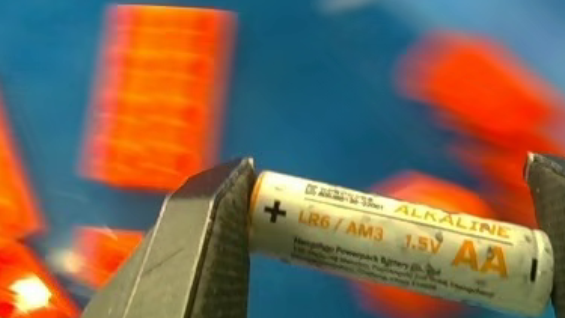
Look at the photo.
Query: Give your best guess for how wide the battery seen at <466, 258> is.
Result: 0.013 m
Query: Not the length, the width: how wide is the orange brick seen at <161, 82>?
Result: 0.043 m
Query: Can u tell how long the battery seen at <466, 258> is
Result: 0.047 m
